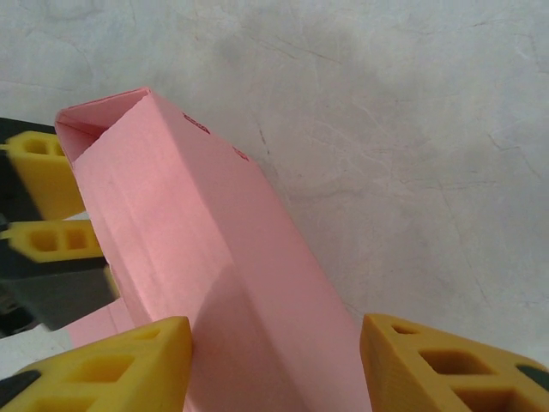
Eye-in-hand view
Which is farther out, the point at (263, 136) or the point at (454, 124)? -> The point at (263, 136).
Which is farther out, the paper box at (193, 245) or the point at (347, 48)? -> The point at (347, 48).
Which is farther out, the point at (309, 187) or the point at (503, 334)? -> The point at (309, 187).
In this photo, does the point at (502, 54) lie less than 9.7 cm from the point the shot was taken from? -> Nope.
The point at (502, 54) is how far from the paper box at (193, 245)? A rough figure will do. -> Roughly 17 cm.
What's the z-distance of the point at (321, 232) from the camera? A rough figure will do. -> Roughly 19 cm.
